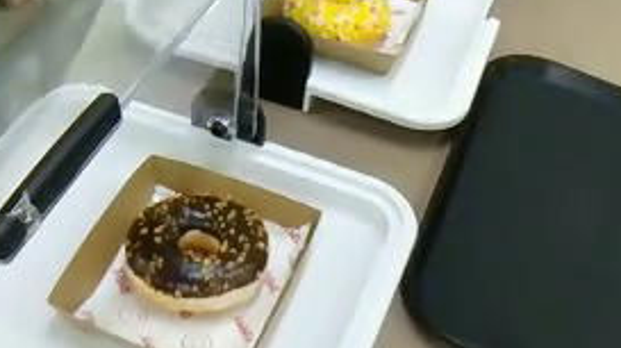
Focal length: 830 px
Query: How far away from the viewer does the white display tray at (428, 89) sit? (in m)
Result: roughly 0.689 metres
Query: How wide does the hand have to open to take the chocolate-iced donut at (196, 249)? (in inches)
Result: roughly 3.5 inches
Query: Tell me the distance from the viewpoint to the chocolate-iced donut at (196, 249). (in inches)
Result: roughly 20.7 inches
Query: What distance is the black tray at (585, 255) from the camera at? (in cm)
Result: roughly 59.9 centimetres
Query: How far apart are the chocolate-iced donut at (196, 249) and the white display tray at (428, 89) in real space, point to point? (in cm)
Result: roughly 27.9 centimetres
